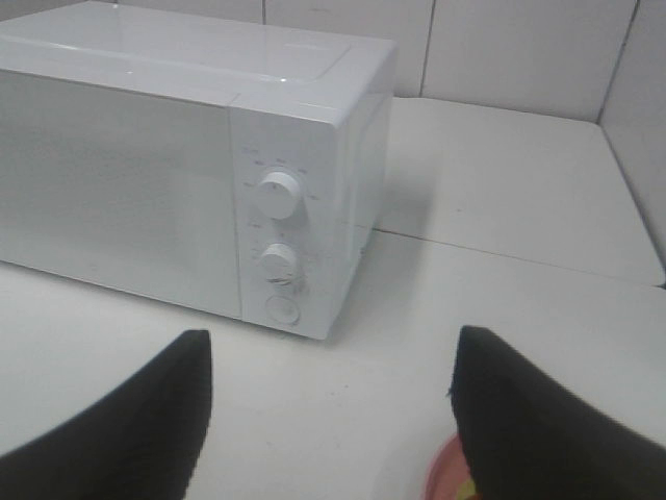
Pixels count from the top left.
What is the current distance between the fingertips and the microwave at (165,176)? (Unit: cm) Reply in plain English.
About 39.7 cm from the microwave at (165,176).
